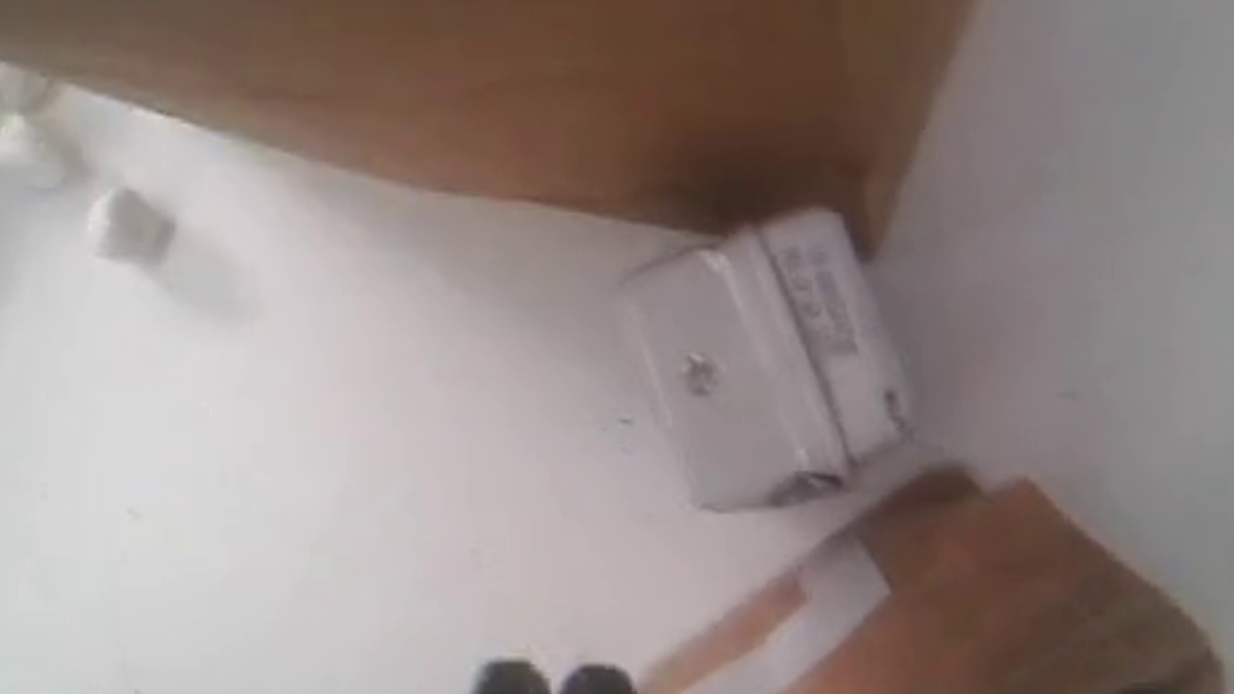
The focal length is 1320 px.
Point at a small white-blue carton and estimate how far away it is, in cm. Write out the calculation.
Pixel: (767, 364)
Edges: (718, 243), (821, 494)
Apparent size = sqrt((821 - 718)**2 + (494 - 243)**2) = 271 px
True size ~ 5.0 cm
Distance from the camera = focal length * true size / apparent size = 1320 * 5.0 / 271 = 24.4 cm
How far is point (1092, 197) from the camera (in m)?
0.323
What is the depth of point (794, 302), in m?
0.238
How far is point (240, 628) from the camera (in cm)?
37.2
